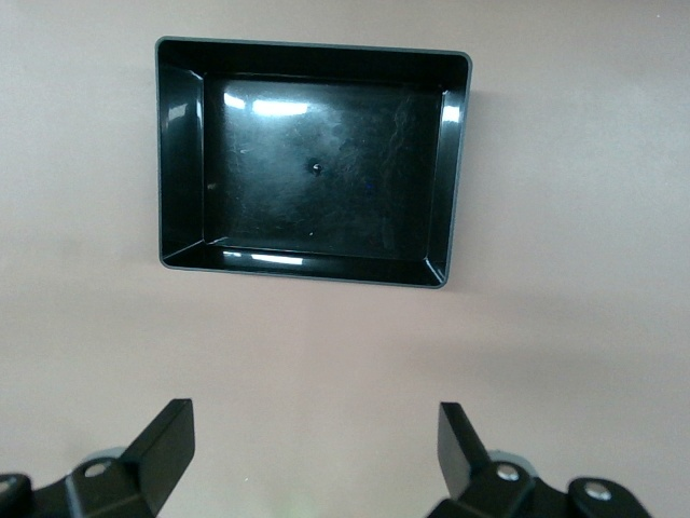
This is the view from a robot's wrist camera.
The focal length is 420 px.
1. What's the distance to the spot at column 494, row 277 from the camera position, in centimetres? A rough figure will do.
55 cm
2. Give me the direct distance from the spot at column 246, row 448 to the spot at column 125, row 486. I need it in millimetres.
569 mm
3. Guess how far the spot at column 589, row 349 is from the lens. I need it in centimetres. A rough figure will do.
56 cm
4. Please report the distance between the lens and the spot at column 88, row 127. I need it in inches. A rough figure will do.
21 in
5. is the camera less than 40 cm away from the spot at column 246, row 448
no
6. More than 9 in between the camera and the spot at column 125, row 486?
no
